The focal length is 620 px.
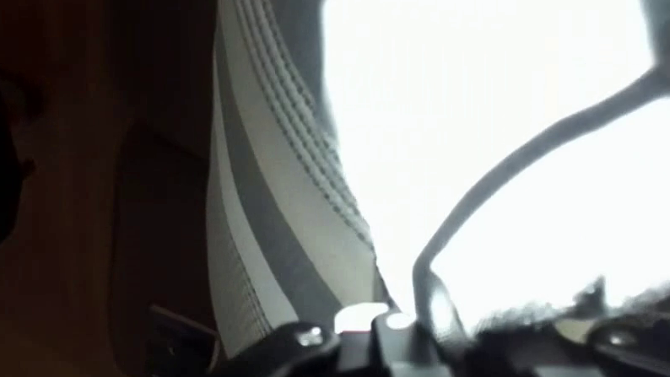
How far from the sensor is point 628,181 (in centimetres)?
13.1

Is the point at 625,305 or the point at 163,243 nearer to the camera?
the point at 625,305

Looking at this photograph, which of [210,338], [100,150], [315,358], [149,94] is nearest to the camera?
[315,358]

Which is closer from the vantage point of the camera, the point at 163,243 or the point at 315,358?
the point at 315,358

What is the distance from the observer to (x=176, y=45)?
63.0 cm

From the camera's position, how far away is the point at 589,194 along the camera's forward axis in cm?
13.1

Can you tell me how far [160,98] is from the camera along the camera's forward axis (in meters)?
0.682

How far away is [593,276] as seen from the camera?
13.0 centimetres

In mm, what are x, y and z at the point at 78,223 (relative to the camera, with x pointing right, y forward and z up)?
(-736, 1743, -99)

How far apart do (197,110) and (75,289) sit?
1.540 metres

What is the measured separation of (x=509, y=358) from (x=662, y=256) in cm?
4.2

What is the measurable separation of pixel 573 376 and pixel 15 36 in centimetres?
156.1

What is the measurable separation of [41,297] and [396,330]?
226.2 centimetres

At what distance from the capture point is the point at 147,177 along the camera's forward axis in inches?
29.03

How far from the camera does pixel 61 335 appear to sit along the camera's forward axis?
221.9 cm

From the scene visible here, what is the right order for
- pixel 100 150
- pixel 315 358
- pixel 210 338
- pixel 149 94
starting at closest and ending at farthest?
pixel 315 358 → pixel 149 94 → pixel 210 338 → pixel 100 150

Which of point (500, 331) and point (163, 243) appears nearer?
point (500, 331)

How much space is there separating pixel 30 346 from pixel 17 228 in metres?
0.744

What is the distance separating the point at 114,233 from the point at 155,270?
0.075 metres

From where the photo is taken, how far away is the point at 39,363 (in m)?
2.464

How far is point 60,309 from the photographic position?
2.107 meters

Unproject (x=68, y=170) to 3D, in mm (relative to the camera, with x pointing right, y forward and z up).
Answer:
(-707, 1620, 47)

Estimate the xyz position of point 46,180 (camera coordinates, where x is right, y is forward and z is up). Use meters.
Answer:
(-0.799, 1.687, 0.021)
